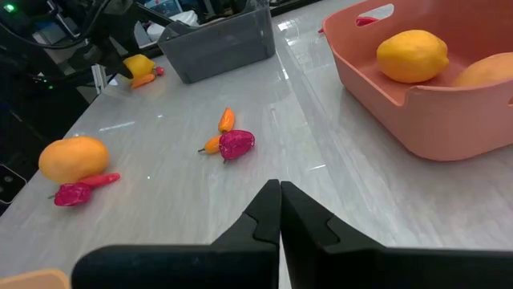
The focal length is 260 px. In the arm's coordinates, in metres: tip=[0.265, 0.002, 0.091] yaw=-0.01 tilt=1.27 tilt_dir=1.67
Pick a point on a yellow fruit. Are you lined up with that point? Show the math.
Yellow fruit: pixel (412, 52)
Going straight down, the gripper lands at: (323, 287)
Offset right in the picture ≈ 0.138 m
Offset up in the picture ≈ 0.194 m
Picture right, in the arm's axes = (cos(yaw), sin(yaw)) = (cos(-0.01), sin(-0.01)) = (1.000, -0.010)
Picture up, in the arm's axes = (-sin(yaw), cos(yaw)) = (0.010, 1.000)
Move = offset right * picture right + offset up * picture up = 0.138 * (1.000, -0.010) + 0.194 * (0.010, 1.000) = (0.140, 0.193) m
Target = tip + move = (0.265, 0.002) + (0.140, 0.193) = (0.405, 0.195) m
Distance to move = sqrt(0.140^2 + 0.193^2) = 0.238 m
Lined up (within 0.02 m)? 0.238 >= 0.02, so no
